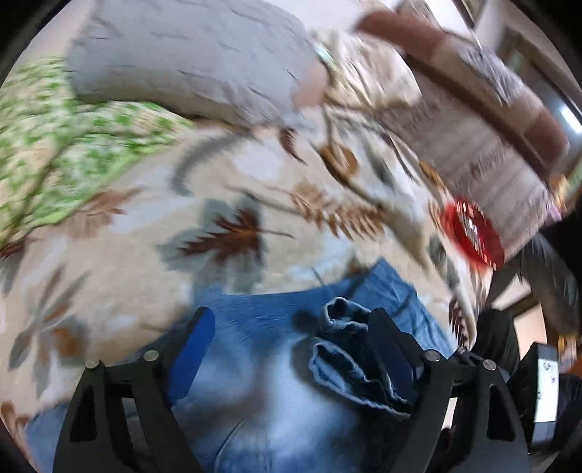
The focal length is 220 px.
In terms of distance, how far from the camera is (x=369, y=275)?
0.773 feet

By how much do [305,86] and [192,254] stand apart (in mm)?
583

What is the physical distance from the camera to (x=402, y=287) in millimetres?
231

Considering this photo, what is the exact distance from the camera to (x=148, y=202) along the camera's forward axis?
0.25 m

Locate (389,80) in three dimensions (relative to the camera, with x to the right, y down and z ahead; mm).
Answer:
(338, -576, 538)

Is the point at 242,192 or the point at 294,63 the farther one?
the point at 294,63

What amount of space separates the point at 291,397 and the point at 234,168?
1.029ft

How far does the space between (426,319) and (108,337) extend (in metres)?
0.34

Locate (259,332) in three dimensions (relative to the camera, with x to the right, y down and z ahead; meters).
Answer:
(-0.023, 0.063, 0.162)

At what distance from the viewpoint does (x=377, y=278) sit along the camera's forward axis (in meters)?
0.23

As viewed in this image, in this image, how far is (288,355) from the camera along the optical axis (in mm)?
163

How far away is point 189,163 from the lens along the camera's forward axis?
308 mm

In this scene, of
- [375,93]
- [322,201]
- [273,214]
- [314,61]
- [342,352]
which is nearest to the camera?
[342,352]

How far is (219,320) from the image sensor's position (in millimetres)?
150

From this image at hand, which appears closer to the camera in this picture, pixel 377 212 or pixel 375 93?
pixel 377 212

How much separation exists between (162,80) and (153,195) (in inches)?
8.38

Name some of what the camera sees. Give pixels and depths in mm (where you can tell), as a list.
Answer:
- red glass bowl [471,233]
- loose hem roll [342,317]: 181 mm

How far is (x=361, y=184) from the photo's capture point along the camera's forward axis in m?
0.38
